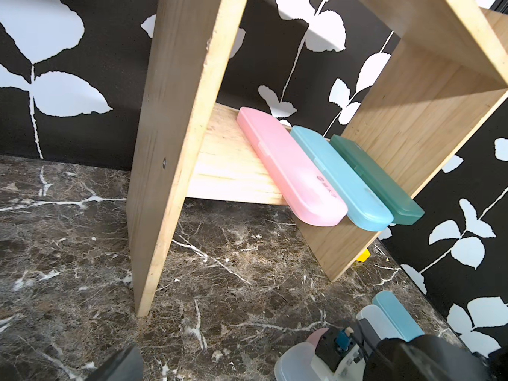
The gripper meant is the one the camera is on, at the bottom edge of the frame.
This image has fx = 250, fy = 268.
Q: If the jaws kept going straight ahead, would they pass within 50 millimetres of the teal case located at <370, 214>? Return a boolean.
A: False
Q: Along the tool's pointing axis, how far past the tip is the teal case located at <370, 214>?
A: 21.4 centimetres in the pointing direction.
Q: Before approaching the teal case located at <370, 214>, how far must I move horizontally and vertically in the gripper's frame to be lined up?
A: Move 12.0 centimetres to the right and 4.9 centimetres down.
